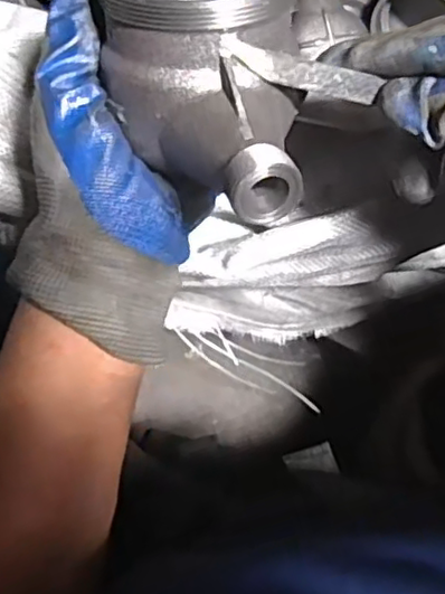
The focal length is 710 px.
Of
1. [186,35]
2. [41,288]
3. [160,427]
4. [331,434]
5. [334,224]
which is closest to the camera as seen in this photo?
[186,35]

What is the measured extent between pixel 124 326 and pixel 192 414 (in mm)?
537

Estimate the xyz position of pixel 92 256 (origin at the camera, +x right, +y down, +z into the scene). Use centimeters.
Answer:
(-5.1, -1.6, 28.0)

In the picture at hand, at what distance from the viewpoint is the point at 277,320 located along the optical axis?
0.625 m

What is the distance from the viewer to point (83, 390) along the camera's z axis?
29.1 centimetres

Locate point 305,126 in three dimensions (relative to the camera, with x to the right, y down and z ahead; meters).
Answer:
(0.046, -0.094, 0.379)

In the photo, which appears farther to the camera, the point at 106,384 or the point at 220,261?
the point at 220,261

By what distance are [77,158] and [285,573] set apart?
16.5 cm

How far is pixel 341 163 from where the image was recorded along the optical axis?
0.386 meters

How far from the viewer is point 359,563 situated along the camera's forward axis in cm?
25.0

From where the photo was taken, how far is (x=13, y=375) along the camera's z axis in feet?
0.935

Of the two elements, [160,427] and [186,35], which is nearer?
[186,35]

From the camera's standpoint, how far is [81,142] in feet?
0.891

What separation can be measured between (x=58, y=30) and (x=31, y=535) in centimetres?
19.6

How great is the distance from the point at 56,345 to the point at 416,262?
33.4cm

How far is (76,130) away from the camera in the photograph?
27.1 cm

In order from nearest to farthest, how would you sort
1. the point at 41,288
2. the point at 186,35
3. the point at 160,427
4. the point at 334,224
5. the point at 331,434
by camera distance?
the point at 186,35, the point at 41,288, the point at 334,224, the point at 331,434, the point at 160,427

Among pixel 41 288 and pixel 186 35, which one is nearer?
pixel 186 35

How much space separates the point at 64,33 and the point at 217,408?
0.590 metres

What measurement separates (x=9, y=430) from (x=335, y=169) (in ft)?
0.709

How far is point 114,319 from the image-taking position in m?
0.285

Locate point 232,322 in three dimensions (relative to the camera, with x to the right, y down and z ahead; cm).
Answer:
(0.9, 2.2, 64.3)

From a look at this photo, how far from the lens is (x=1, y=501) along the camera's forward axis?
0.926ft
